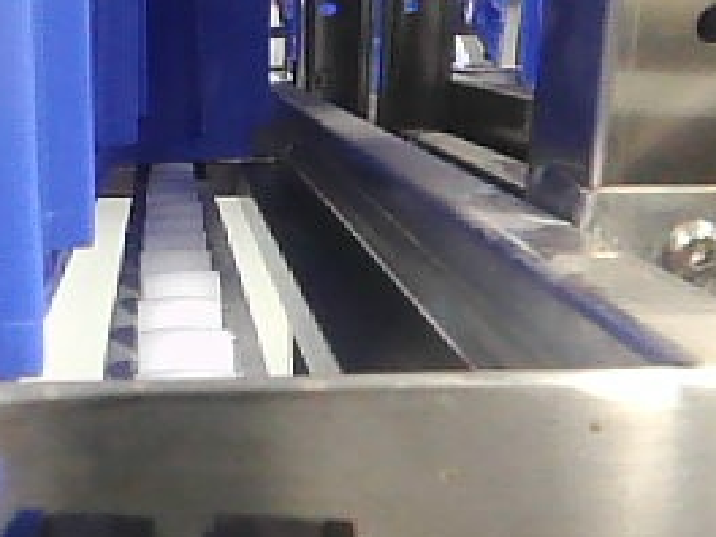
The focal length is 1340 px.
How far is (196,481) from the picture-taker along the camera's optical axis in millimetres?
186

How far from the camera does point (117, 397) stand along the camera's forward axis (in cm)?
18.1

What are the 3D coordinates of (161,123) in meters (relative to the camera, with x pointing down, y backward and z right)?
(-0.073, -0.662, -0.097)

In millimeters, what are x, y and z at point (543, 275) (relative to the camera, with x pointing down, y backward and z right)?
(1, -254, 34)

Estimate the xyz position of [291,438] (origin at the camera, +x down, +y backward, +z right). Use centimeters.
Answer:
(2.4, -18.6, -0.9)

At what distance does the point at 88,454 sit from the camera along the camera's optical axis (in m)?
0.181

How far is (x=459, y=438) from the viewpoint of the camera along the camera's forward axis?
0.625 ft

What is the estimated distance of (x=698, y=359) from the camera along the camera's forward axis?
8.10 inches

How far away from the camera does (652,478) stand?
0.648 ft

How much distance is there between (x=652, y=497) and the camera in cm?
19.8

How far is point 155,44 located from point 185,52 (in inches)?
2.19

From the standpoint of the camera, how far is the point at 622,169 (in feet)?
1.008

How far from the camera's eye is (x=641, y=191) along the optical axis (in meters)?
0.305

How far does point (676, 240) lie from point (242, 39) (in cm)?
37.5

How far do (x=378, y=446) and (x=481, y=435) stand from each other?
15mm
